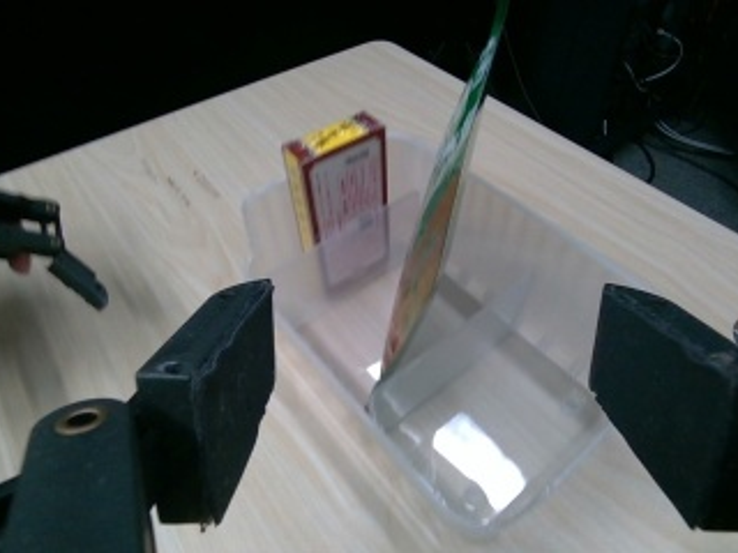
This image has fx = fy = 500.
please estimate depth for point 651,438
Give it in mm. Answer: Looks like 80 mm.
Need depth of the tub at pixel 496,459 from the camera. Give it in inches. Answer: Its depth is about 11.4 in.
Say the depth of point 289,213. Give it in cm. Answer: Depth: 34.0 cm.
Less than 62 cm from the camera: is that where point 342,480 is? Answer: Yes
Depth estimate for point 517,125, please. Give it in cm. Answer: It's roughly 51.5 cm from the lens.
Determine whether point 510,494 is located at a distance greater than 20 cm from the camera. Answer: Yes
